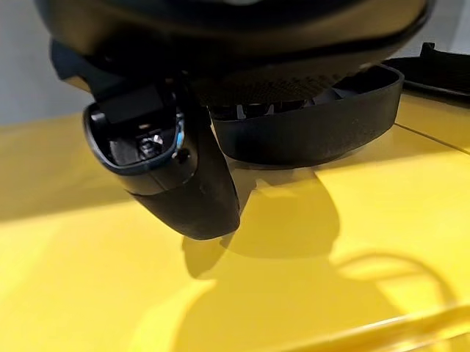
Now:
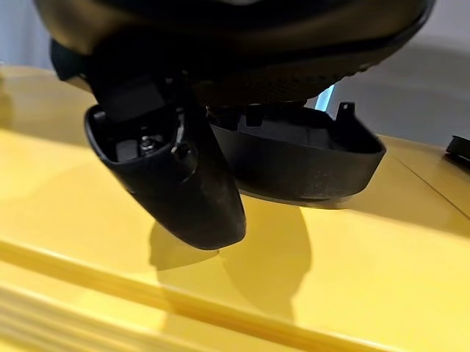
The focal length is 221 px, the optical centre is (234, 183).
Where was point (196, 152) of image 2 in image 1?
on the gripper
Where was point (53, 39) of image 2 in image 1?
on the gripper
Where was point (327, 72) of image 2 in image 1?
on the gripper
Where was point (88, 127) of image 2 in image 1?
on the gripper
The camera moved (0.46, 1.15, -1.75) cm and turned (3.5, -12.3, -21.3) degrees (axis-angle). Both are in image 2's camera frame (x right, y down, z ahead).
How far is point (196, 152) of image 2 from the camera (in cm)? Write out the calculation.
In image 1: it moves with the camera, so can't triangulate
Depth ≈ 6.1 cm
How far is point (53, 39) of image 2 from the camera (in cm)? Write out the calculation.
In image 1: it moves with the camera, so can't triangulate
Depth ≈ 5.4 cm
